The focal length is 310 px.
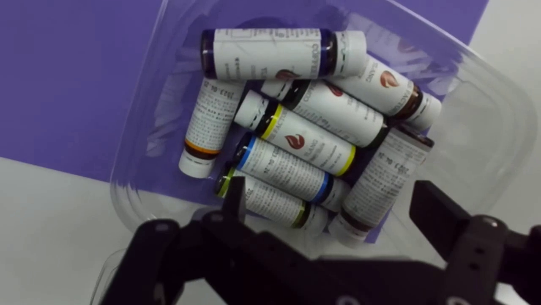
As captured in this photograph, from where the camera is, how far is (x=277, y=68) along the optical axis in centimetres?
14.6

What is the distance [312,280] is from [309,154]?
0.114 m

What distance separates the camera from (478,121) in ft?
0.672

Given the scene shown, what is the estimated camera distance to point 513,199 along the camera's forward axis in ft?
0.749

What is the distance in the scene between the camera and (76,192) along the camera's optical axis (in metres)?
0.220

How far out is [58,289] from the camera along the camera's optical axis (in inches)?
9.96

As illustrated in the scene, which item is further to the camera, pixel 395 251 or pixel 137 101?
pixel 395 251

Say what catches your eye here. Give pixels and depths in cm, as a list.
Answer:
- plastic container [477,127]: 20.6 cm

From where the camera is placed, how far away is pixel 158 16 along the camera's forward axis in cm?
17.9

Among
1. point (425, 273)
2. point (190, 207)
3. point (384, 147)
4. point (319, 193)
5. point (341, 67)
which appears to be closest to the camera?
point (425, 273)

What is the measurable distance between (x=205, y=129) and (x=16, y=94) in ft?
0.405

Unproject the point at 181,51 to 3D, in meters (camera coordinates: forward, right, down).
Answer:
(0.186, -0.054, -0.061)

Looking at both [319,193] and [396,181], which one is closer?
[396,181]

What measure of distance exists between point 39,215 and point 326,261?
0.229 meters

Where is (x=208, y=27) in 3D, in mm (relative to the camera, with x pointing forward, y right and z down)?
(181, -37, -74)

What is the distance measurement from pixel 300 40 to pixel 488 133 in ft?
0.497

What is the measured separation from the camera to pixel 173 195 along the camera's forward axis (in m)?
0.222

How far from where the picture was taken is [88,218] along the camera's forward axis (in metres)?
0.228
